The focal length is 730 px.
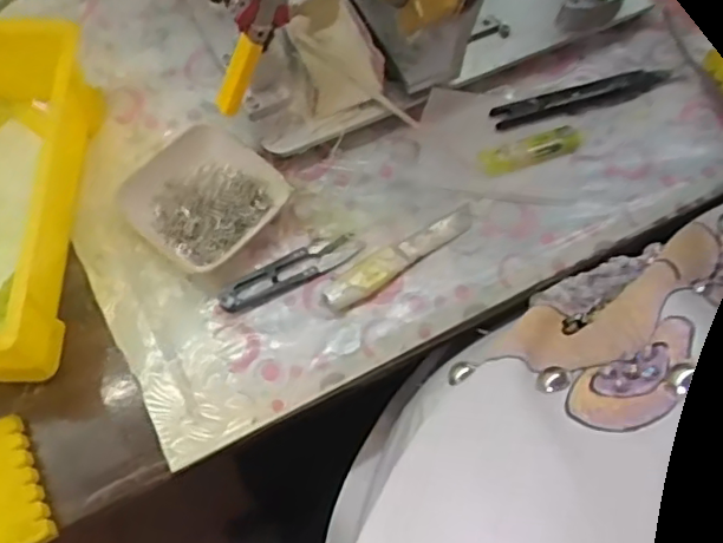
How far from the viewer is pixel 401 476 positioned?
29.6 cm

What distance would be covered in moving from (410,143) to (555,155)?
11.0 cm

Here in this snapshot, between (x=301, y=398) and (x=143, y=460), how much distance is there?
104mm

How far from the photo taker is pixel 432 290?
49.7 centimetres

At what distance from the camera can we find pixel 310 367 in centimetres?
47.0

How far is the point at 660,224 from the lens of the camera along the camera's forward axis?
0.528m

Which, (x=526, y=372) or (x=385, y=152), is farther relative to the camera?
(x=385, y=152)

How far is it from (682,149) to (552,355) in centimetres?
31.8

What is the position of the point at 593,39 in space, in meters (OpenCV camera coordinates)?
(0.188, -0.188, 0.589)

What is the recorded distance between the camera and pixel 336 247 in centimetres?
51.2

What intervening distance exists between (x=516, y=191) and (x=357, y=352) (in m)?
0.170

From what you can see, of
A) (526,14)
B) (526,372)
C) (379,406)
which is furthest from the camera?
(526,14)

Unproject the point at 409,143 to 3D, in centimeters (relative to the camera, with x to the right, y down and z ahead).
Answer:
(3.7, -9.8, 55.8)

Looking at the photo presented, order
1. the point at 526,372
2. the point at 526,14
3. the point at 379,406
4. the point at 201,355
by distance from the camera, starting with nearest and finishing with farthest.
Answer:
the point at 526,372 → the point at 201,355 → the point at 379,406 → the point at 526,14

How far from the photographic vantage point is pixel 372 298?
0.495 m

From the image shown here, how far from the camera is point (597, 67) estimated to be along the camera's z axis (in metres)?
0.605

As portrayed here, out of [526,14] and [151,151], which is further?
[526,14]

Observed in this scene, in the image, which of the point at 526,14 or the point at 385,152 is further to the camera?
the point at 526,14

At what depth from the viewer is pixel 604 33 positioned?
0.598 m

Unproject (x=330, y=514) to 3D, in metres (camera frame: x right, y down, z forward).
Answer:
(-0.022, 0.171, 0.512)

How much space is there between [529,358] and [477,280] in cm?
18.7

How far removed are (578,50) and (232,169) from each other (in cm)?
29.5

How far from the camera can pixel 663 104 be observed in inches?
22.97
